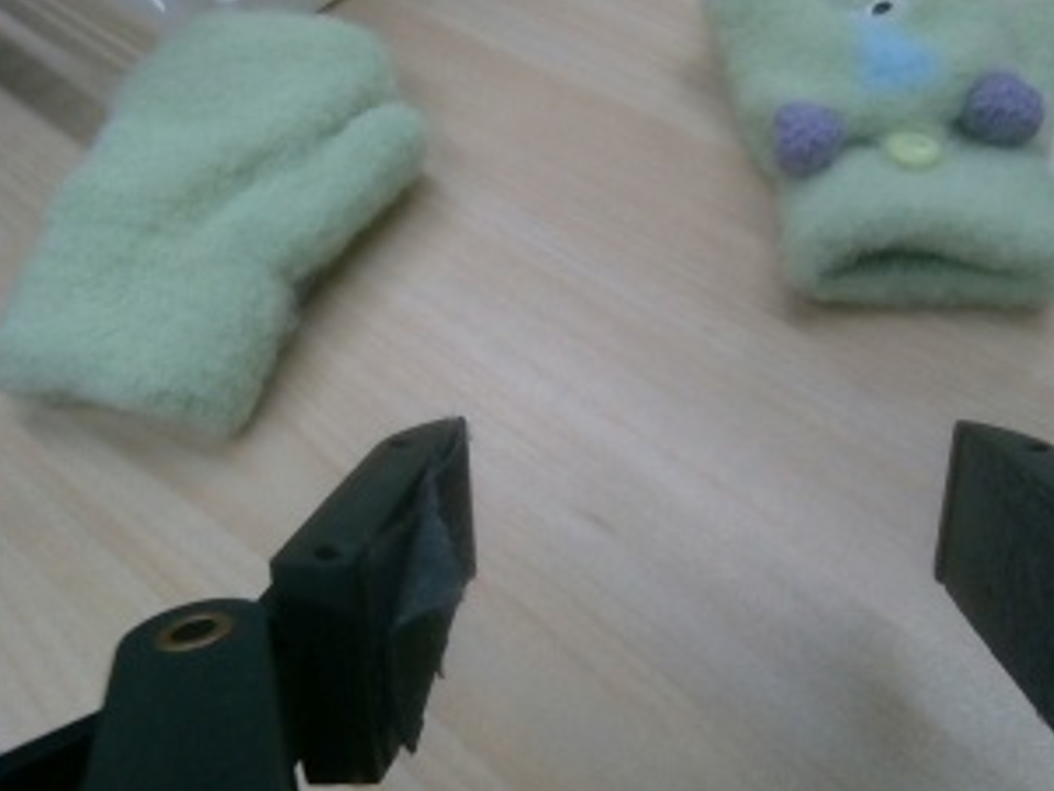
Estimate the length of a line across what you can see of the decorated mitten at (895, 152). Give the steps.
Physical span ≈ 6.3 cm
Opposite edges: (751, 152), (1045, 152)
Span in pixels = 1045 − 751 = 294 px
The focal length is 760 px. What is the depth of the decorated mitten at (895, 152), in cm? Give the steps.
Distance = focal length × physical span ÷ span in pixels = 760 × 6.3 ÷ 294 = 16.3 cm
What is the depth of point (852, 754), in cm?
11.9
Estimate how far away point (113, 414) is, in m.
0.165
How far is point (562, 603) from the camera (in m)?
0.135
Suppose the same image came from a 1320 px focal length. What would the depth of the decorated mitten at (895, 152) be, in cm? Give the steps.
Distance = focal length × physical span ÷ span in pixels = 1320 × 6.3 ÷ 294 = 28.3 cm
